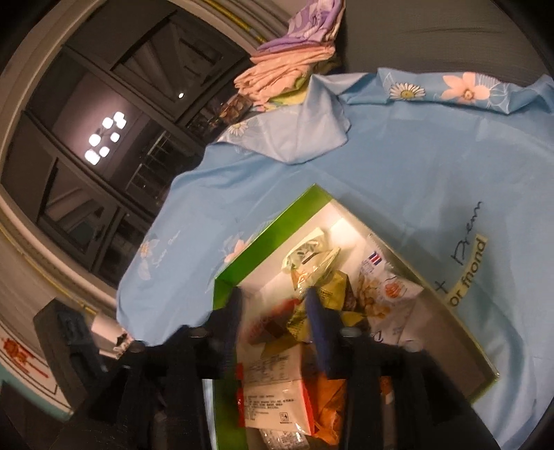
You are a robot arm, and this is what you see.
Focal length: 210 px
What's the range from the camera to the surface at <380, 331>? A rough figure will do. From the lens, the surface at <380, 331> is about 0.14 meters away.
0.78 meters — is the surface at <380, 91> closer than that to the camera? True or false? True
